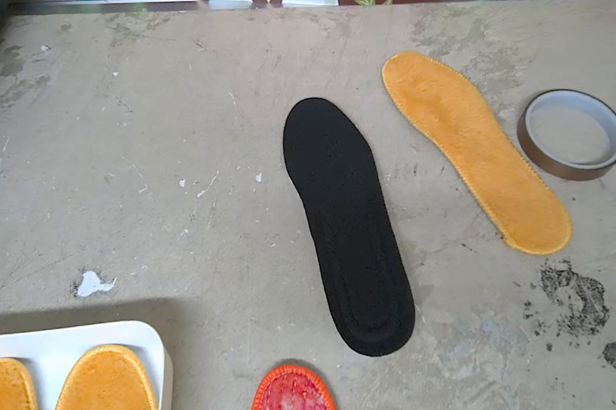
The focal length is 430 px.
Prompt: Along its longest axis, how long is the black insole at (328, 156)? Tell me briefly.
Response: I make the black insole at (328, 156) about 0.236 m.

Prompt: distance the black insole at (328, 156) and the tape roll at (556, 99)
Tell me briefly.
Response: Estimated: 0.225 m.

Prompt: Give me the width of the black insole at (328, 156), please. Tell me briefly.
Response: 0.065 m, roughly.

